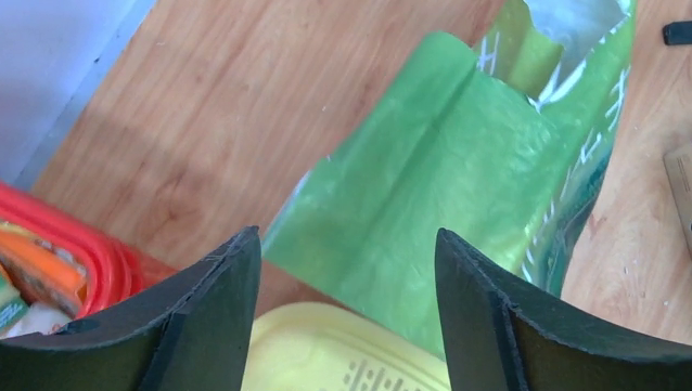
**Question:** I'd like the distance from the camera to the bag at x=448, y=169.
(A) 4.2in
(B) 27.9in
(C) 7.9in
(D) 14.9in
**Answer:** C

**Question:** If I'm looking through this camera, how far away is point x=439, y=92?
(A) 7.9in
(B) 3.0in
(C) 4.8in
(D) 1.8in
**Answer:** A

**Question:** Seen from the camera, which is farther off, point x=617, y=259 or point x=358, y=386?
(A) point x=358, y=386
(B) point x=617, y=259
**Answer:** B

